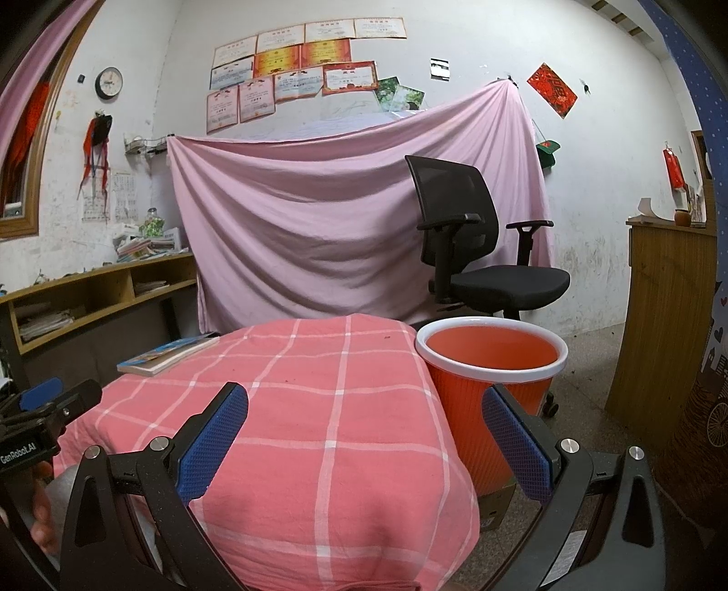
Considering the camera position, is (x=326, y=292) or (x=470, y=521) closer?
(x=470, y=521)

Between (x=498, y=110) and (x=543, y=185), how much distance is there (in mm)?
457

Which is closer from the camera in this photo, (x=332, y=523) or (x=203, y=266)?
(x=332, y=523)

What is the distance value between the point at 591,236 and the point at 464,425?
1.612 m

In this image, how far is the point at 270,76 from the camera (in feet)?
3.466

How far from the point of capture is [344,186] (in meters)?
1.166

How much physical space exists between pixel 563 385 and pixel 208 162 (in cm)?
198.1

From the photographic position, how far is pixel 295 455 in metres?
0.201

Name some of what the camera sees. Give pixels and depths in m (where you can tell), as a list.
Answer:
- wooden cabinet (664, 328)
- orange bin (492, 364)
- tablecloth (319, 391): 0.304 m

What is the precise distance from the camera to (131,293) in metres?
0.735

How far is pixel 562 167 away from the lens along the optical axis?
3.744 feet

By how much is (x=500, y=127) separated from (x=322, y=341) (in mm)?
1371

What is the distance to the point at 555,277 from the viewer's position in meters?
0.783

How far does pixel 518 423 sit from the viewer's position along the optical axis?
7.7 centimetres

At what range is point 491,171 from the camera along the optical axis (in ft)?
3.723

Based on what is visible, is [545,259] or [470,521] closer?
[470,521]

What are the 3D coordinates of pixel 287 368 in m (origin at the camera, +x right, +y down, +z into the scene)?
(-0.099, 0.087, 0.359)

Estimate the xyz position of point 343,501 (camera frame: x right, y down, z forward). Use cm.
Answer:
(-1.2, 13.5, 15.5)
